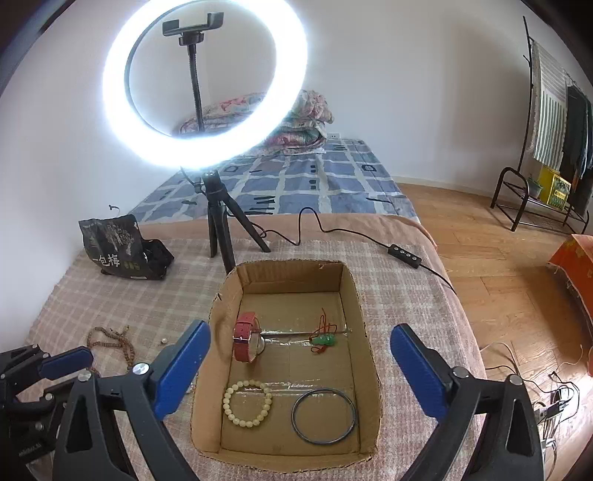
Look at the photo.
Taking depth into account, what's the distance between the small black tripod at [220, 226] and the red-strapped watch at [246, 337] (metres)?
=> 0.170 metres
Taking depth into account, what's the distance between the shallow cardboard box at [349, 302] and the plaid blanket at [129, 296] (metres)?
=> 0.409 metres
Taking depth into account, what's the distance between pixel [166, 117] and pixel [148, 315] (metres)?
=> 1.014 metres
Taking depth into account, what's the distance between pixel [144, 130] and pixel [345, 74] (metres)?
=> 1.419 metres
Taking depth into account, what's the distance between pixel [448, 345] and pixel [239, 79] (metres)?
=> 1.652 metres
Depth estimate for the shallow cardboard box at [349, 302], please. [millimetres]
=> 295 millimetres
